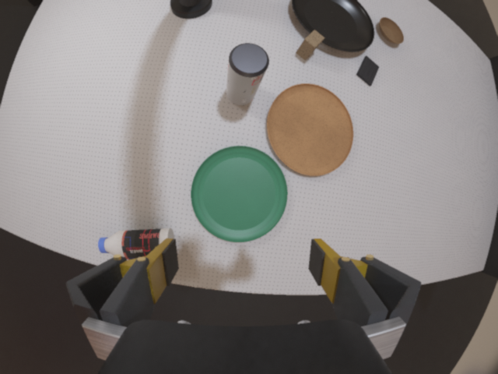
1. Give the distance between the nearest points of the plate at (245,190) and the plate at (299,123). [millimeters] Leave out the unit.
9
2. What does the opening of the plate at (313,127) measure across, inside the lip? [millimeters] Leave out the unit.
175
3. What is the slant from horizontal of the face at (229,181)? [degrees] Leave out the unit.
0
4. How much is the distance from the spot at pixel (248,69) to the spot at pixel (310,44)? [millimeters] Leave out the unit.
182
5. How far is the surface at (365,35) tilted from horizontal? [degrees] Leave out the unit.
31
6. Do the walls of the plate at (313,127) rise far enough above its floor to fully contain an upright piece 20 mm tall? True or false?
false
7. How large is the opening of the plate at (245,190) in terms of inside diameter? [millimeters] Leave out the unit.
168
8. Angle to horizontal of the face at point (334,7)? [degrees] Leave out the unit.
0
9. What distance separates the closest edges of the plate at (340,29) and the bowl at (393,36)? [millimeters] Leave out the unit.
29
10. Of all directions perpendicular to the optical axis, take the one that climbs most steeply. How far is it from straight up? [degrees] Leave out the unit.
82
